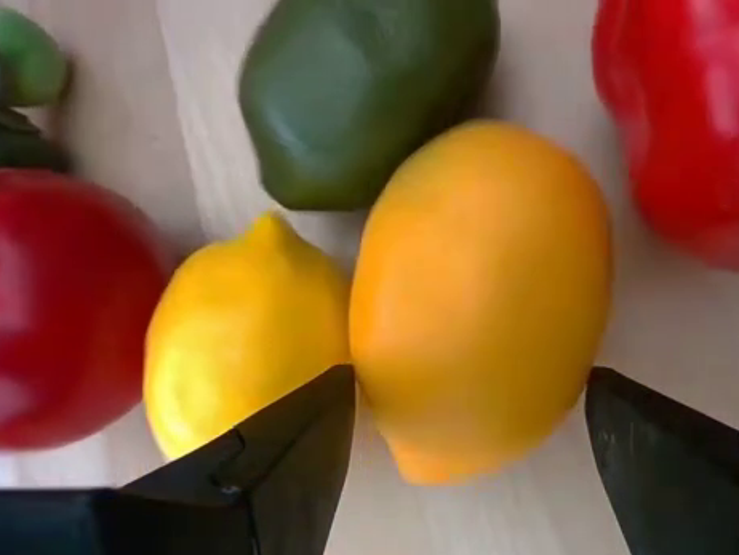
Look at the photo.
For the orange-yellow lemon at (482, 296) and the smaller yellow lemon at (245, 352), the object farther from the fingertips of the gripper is the smaller yellow lemon.
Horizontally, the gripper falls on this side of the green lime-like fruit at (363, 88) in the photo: right
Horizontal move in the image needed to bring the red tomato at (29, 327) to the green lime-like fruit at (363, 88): right.
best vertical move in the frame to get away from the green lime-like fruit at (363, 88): down
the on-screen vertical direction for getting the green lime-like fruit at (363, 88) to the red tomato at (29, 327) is down
